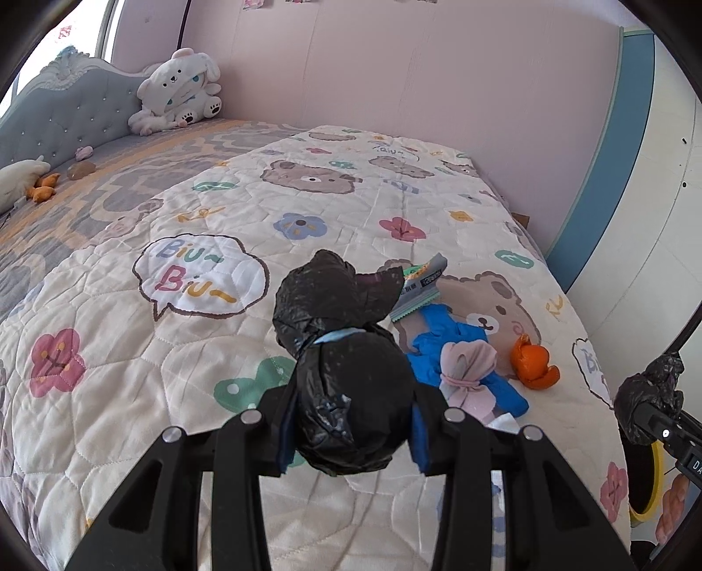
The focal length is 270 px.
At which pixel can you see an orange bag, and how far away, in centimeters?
(533, 365), 23.0 centimeters

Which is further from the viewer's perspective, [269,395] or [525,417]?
[525,417]

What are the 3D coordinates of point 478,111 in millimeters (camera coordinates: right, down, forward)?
(697, -1026, 1095)

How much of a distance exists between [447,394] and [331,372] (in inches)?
5.11

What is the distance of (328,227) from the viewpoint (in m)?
0.40

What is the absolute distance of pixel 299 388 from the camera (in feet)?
0.30

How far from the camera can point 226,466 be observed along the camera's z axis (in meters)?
0.05

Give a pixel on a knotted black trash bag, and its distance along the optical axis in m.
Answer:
[347,378], 0.087 m

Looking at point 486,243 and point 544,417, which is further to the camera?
point 486,243

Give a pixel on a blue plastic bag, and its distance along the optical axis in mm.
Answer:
(443, 347), 209 mm

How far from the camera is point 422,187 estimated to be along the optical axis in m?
0.70

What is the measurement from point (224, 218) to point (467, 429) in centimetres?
41.5

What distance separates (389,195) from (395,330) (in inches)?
16.12

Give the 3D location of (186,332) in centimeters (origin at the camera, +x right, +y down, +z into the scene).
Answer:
(-15.1, 3.1, 21.3)

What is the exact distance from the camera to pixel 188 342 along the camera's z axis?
0.679 feet

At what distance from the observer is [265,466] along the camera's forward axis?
62 mm

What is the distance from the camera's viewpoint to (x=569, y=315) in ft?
1.19

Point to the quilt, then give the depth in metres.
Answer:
(176, 395), 0.168 metres

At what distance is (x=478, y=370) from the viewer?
176 mm

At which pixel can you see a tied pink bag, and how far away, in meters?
(467, 374), 0.177 meters

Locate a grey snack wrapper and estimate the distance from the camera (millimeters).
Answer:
(424, 286), 264 millimeters

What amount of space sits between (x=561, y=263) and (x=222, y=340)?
1785mm
